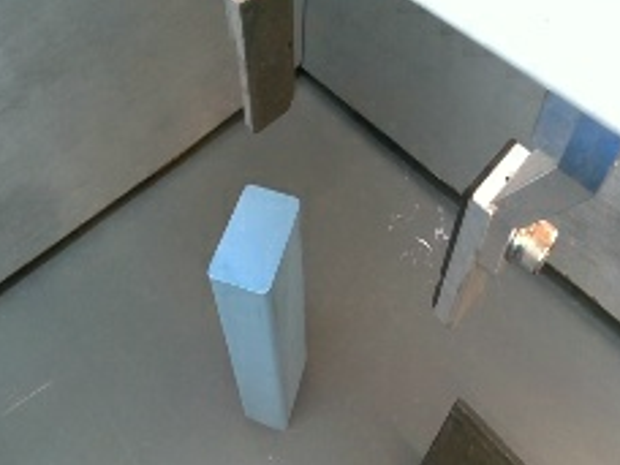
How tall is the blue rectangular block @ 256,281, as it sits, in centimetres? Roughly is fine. 10 centimetres
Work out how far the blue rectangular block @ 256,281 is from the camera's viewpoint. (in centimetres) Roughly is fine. 16 centimetres
